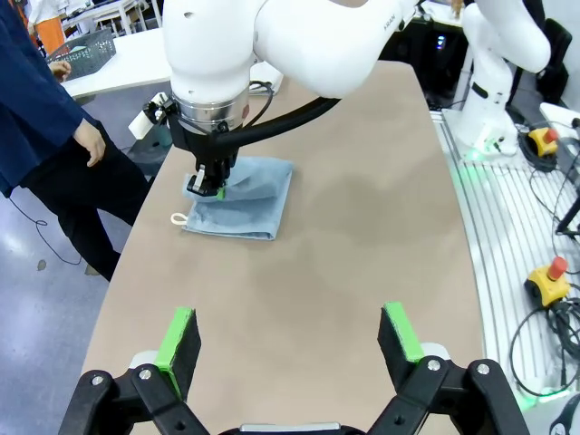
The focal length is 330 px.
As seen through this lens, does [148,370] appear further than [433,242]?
No

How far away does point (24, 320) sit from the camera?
1377mm

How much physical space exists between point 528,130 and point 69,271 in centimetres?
222.2

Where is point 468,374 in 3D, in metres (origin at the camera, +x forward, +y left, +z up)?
(0.086, -0.057, -0.048)

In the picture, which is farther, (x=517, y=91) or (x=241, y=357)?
(x=517, y=91)

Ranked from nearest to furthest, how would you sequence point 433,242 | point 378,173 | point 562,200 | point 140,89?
point 433,242
point 378,173
point 562,200
point 140,89

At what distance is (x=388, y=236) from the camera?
523mm

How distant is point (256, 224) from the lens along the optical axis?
21.80 inches

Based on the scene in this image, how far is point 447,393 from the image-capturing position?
0.085 metres

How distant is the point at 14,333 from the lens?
4.352 feet

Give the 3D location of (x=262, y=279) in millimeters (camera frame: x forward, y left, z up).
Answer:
(493, 40, -84)

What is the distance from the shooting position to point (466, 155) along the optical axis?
2.657 feet

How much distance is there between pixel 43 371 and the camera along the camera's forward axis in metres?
1.211

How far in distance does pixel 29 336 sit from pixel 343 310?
1799 millimetres

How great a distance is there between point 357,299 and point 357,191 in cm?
20.9

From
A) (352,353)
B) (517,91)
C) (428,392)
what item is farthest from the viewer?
(517,91)

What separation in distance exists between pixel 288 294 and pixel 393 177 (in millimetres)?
305

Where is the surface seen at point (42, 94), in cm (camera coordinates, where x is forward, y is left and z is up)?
(57.5, 58.0, 30.4)

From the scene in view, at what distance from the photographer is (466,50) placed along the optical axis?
1.949 meters

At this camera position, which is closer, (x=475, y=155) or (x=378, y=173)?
(x=378, y=173)

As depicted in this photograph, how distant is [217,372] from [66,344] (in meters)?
1.409

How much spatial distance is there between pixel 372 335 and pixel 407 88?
66.5 centimetres

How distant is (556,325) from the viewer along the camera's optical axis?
0.492 metres
